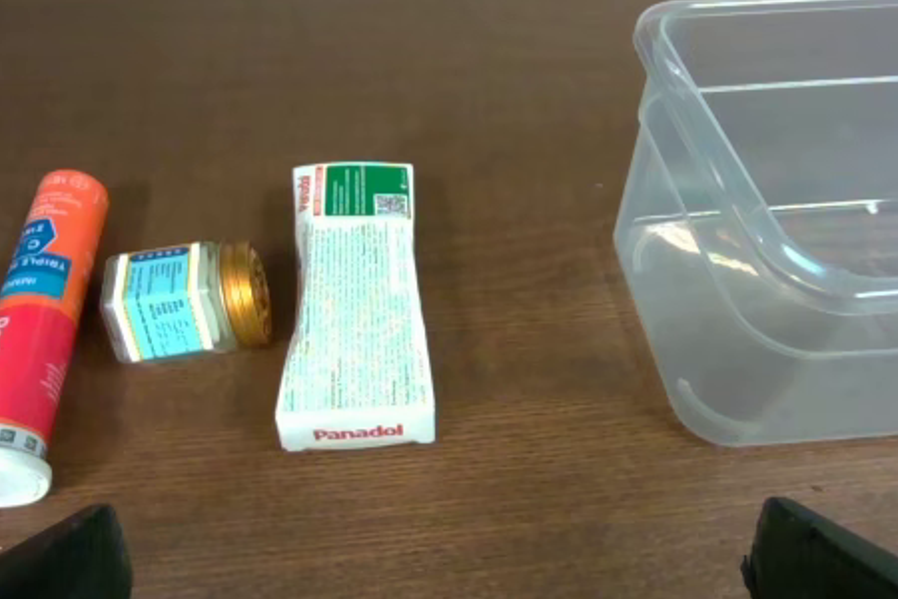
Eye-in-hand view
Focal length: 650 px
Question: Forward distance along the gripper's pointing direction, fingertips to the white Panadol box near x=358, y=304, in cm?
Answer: It's 14 cm.

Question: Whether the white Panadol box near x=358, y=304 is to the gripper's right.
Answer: Nope

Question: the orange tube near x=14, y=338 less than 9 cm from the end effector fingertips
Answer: Nope

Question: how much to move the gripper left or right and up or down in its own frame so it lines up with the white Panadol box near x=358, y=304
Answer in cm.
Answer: To center the white Panadol box near x=358, y=304 on the tool axis, the gripper moves 3 cm to the left and 3 cm down.

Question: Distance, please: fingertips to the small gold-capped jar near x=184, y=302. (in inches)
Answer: Around 6 in to the small gold-capped jar near x=184, y=302.

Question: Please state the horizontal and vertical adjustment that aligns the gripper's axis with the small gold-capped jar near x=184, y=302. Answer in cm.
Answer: The sideways and vertical offset from the gripper's axis to the small gold-capped jar near x=184, y=302 is 9 cm to the left and 2 cm down.

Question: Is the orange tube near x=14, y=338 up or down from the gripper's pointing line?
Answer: In the tool frame, the vertical direction toward the orange tube near x=14, y=338 is down.

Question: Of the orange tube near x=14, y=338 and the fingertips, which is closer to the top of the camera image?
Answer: The orange tube near x=14, y=338 is nearer the top of the camera image than the fingertips.

